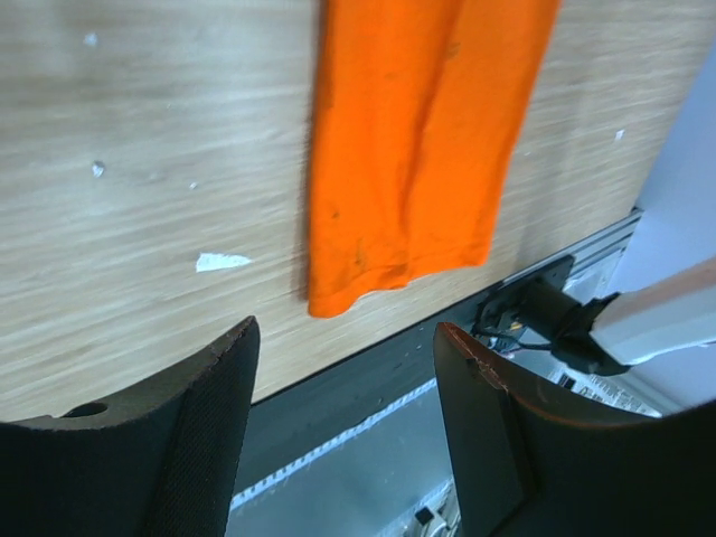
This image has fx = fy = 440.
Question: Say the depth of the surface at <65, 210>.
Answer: Depth: 0.198m.

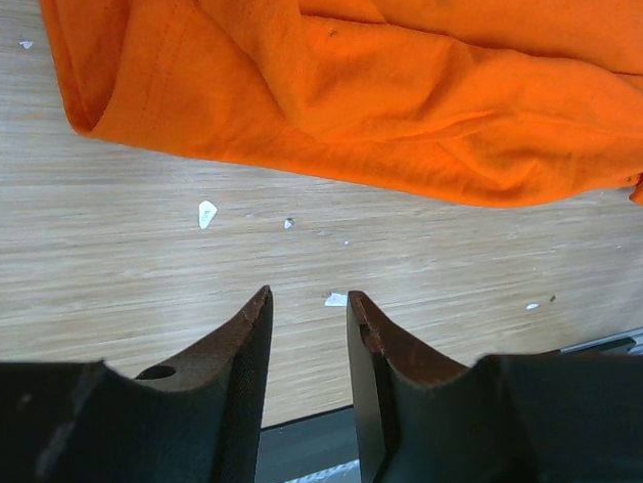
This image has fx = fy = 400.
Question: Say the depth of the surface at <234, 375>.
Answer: Depth: 0.073m.

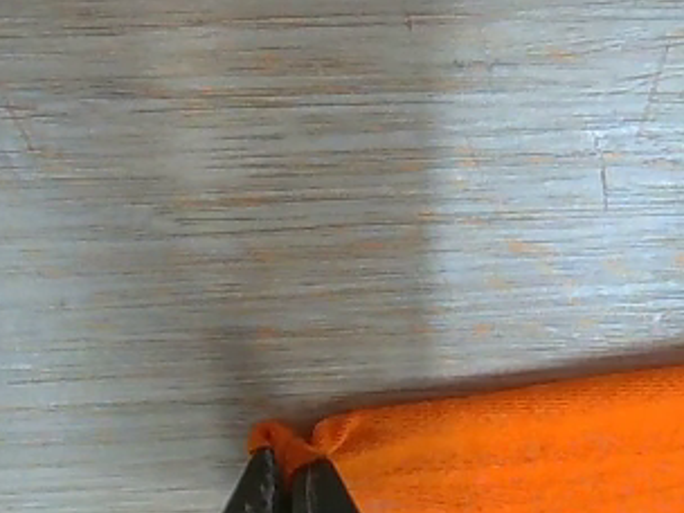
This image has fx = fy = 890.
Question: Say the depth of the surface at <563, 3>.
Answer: Depth: 0.122m.

